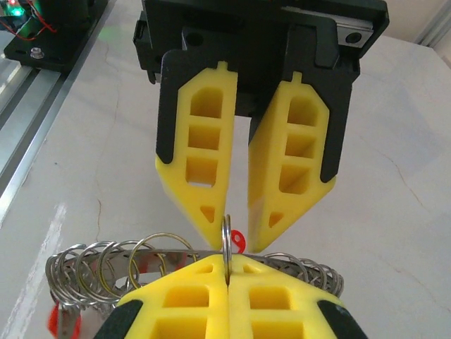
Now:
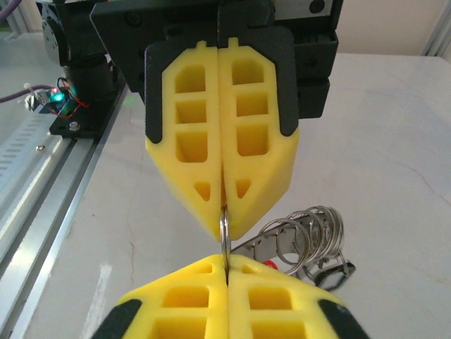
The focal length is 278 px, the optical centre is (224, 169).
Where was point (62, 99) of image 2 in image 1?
[22, 15]
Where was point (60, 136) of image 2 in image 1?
[18, 62]
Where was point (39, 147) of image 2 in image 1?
out of view
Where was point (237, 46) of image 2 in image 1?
moved
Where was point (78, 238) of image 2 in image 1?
[36, 187]
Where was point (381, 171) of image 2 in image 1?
[362, 157]
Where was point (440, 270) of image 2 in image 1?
[399, 259]
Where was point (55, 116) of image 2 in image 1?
[12, 35]
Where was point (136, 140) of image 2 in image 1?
[112, 84]
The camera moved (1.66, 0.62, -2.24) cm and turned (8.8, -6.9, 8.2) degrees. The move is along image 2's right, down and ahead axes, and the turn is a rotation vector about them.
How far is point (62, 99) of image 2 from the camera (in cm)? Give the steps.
Match in image 1: (22, 15)
Lens distortion: small
Corrected for the turn = (22, 15) rotated by (-8.8, 6.9, -8.2) degrees = (65, 99)
Parallax in x = 65 - 62 = 3 px, too small to triangulate
Depth ≈ 41.4 cm
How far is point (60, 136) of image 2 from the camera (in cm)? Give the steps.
Match in image 1: (18, 62)
Lens distortion: small
Corrected for the turn = (18, 62) rotated by (-8.8, 6.9, -8.2) degrees = (63, 139)
Parallax in x = 63 - 60 = 3 px, too small to triangulate
Depth ≈ 37.4 cm
